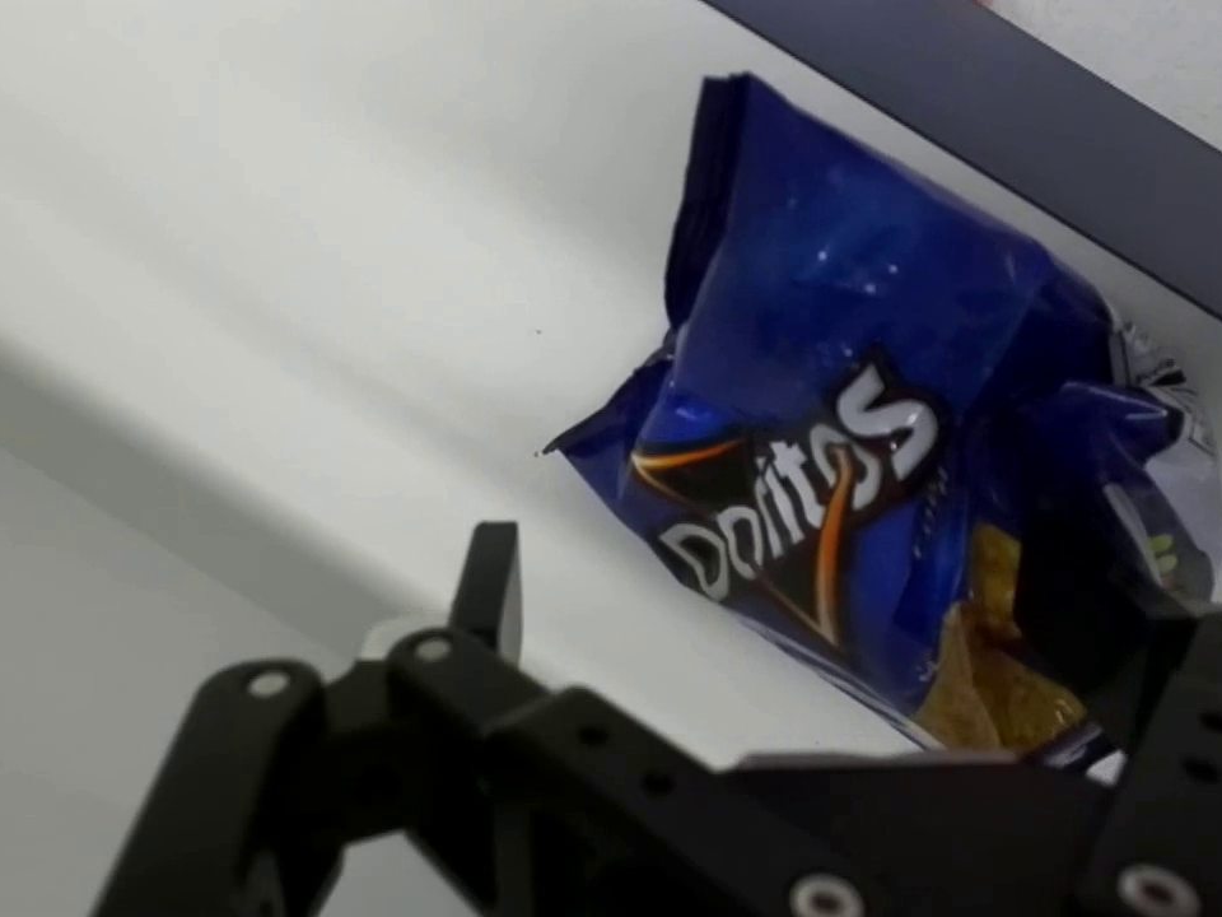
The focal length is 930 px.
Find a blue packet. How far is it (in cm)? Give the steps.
Position in the image: (899, 390)
Edges: (759, 631), (1025, 237)
Span in pixels = sqrt((1025 - 759)^2 + (631 - 237)^2) = 475 px
True span ≈ 8.7 cm
Distance from the camera = focal length * true span / span in pixels = 930 * 8.7 / 475 = 17.0 cm
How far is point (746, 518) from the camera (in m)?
0.176
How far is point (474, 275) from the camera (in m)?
0.231
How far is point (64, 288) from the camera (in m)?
0.315
